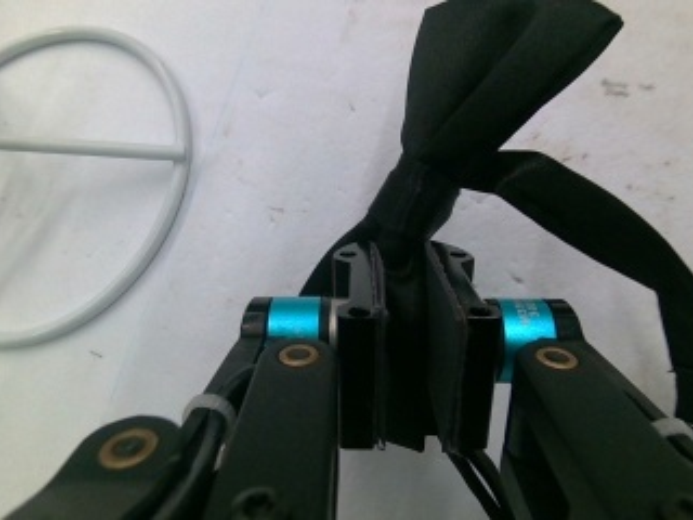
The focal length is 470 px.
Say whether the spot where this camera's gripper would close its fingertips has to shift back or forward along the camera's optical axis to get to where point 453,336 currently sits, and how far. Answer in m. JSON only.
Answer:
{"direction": "back", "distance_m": 0.038}

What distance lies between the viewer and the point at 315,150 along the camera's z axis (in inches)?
6.73

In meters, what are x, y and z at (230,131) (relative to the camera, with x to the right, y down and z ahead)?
(-0.044, -0.049, 0.180)

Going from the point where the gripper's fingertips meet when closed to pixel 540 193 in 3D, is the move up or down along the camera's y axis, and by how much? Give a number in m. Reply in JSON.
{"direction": "up", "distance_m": 0.019}

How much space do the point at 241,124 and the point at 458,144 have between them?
11.6 cm

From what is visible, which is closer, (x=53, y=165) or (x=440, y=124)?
(x=440, y=124)

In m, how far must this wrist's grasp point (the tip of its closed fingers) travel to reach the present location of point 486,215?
0.06

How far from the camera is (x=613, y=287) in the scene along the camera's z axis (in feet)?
0.46

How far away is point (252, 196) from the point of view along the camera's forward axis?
0.17 metres

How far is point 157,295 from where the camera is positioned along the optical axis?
168 millimetres

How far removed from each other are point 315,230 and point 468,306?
0.307ft

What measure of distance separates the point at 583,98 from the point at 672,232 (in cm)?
5.2

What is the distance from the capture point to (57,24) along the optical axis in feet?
0.70

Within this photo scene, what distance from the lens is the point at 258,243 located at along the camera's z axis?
166 millimetres

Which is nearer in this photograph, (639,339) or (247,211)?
(639,339)

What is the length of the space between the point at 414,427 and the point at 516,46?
0.243ft

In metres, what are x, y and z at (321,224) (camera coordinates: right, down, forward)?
(-0.009, -0.012, 0.163)

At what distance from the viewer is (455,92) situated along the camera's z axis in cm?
8.8

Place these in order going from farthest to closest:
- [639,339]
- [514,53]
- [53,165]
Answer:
[53,165]
[639,339]
[514,53]

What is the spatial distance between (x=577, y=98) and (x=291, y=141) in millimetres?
100

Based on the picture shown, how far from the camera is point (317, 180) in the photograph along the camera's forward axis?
0.550 ft

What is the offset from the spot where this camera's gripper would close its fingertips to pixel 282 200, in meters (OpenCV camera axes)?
(-0.034, -0.029, 0.055)

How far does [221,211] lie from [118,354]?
0.203ft

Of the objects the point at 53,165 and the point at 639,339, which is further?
the point at 53,165

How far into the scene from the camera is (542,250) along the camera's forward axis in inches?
5.76

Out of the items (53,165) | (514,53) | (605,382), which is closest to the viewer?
(605,382)

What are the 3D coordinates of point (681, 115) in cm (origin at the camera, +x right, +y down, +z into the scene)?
(10.8, -4.6, 14.9)
